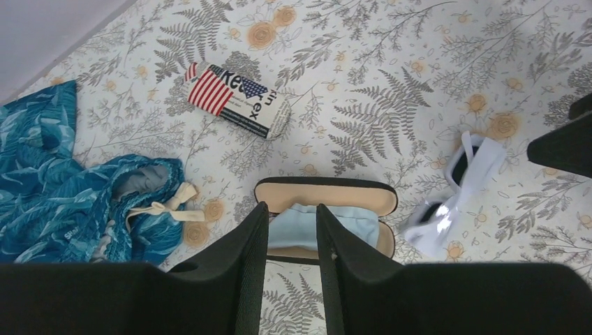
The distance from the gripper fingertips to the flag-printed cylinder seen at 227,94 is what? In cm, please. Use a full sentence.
Measured at the fingertips, my distance to the flag-printed cylinder seen at 227,94 is 26.7 cm.
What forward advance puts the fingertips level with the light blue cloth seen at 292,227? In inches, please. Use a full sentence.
The fingertips would draw level with the light blue cloth seen at 292,227 after a forward move of 3.7 in.
